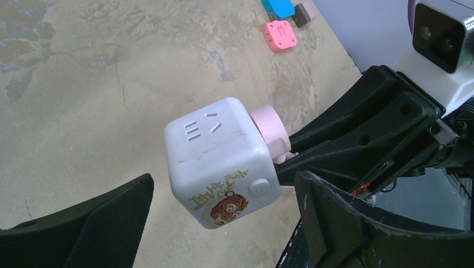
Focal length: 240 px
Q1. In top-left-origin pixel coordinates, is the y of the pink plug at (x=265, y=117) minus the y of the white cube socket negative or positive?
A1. Negative.

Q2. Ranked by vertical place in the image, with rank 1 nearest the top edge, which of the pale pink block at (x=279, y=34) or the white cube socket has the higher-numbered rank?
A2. The white cube socket.

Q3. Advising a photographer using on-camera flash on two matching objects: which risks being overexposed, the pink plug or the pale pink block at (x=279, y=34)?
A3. The pink plug.

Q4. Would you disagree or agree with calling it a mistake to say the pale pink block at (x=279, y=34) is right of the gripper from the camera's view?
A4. Disagree.

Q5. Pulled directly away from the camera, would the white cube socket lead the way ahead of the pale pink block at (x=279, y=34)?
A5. No.

